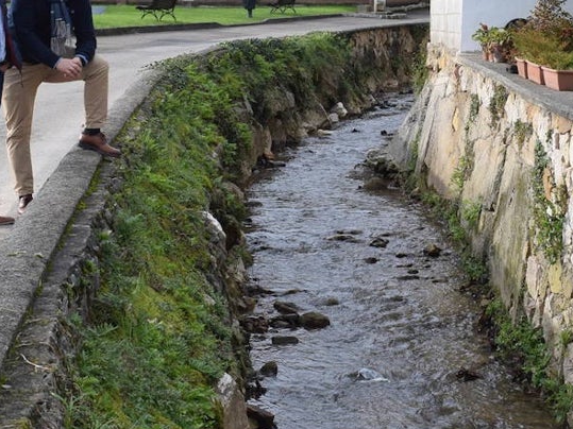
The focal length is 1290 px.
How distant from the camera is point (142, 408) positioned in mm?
5849

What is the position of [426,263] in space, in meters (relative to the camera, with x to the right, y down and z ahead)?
(1.43, 0.50, 13.14)

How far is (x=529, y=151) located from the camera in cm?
1194

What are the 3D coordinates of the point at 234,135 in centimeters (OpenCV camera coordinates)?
(-70, -106, 1720)

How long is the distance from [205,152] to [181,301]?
230 inches

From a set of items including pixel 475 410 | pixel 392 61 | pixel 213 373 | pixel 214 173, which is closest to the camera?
pixel 213 373

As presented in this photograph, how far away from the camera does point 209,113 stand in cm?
1608

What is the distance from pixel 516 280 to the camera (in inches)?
438

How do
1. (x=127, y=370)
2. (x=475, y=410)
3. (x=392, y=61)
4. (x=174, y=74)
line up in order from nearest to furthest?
(x=127, y=370)
(x=475, y=410)
(x=174, y=74)
(x=392, y=61)

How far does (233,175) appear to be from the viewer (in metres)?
15.8

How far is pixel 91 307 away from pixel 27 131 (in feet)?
8.98

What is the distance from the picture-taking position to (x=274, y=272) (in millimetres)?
12700

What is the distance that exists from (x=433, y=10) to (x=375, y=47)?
28.1ft

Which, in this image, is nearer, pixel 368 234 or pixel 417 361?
pixel 417 361

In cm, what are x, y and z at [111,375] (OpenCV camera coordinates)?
(-79, 72, 577)

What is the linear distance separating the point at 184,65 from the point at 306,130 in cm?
465

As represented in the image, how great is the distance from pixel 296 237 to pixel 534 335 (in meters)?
4.52

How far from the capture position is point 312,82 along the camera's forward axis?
24867 millimetres

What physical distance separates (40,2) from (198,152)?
4784mm

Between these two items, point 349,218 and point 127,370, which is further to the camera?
point 349,218

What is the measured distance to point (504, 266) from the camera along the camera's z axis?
458 inches

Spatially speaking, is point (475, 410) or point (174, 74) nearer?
point (475, 410)

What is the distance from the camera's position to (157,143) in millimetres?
11702
